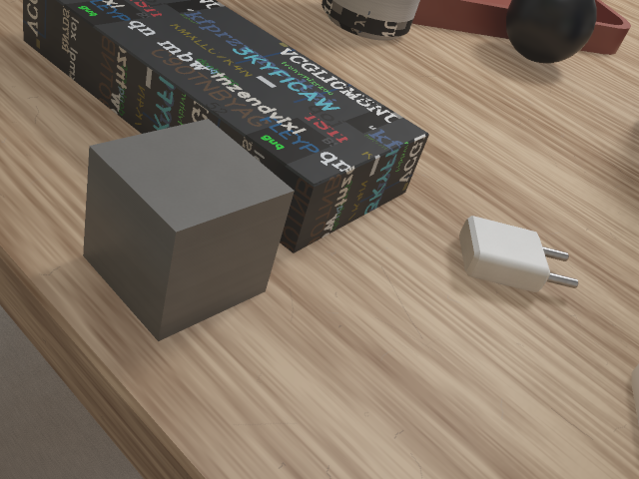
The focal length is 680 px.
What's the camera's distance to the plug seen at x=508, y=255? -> 29.8 centimetres.
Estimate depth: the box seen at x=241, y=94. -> 30.3 centimetres.
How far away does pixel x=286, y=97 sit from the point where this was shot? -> 31.2 centimetres.
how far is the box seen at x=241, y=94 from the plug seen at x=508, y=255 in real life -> 13.8 centimetres.
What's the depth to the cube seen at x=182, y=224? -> 20.5 centimetres.
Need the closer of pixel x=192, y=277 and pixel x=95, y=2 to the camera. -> Pixel x=192, y=277.
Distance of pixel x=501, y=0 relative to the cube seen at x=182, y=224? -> 53.7 centimetres.
